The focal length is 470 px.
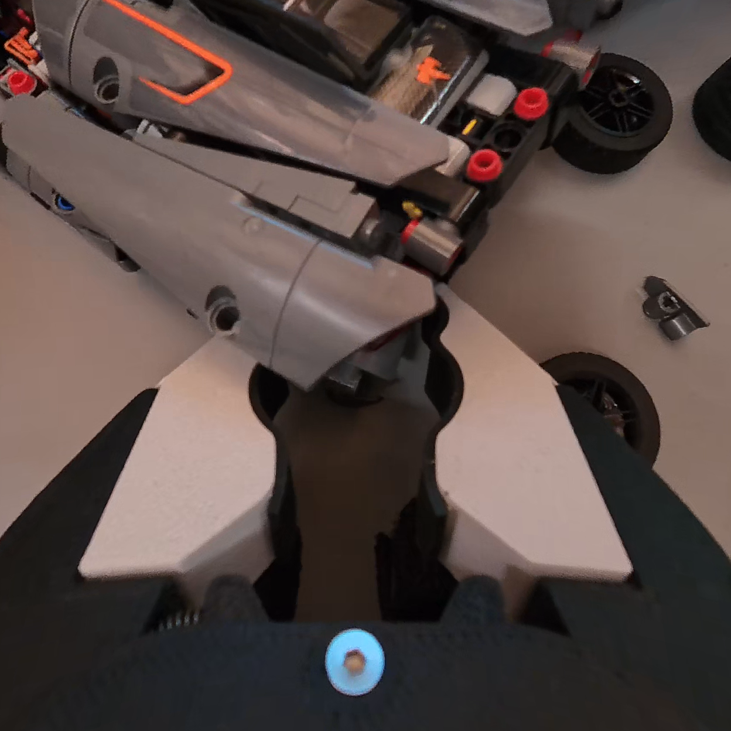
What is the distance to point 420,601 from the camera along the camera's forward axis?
14.2 cm

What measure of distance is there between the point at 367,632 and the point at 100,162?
97mm

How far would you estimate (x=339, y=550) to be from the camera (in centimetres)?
14.3

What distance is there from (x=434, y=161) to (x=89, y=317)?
12.5cm

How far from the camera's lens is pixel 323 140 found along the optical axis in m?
0.080

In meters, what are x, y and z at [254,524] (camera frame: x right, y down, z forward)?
(-0.016, 0.023, 0.070)

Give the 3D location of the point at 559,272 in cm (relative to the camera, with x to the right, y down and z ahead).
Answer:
(6.8, -3.3, 16.6)

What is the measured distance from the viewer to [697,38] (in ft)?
0.625

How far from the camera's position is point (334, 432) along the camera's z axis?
5.89 inches

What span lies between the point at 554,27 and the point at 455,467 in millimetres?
86

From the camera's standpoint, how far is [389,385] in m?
0.145

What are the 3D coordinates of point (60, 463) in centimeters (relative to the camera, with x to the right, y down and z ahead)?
(-9.1, 2.9, 14.1)

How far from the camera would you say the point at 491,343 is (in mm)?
105

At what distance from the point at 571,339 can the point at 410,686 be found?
136 millimetres

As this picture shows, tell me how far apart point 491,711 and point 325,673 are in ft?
0.055

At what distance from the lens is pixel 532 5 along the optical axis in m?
0.083

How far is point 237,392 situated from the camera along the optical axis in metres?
0.091
